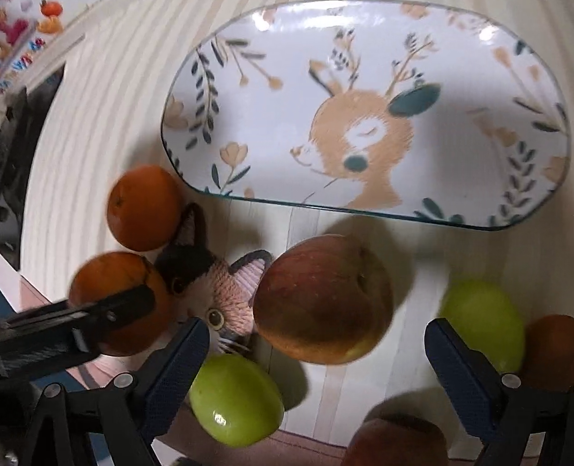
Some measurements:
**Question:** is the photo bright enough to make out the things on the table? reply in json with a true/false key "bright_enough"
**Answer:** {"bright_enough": true}

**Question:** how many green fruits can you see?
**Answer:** two

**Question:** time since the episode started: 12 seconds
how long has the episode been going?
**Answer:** 12 seconds

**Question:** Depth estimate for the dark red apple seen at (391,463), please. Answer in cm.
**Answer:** 10 centimetres

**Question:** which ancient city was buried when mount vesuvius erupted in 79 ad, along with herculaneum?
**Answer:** pompeii

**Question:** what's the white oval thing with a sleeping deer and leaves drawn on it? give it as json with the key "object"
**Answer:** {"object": "plate"}

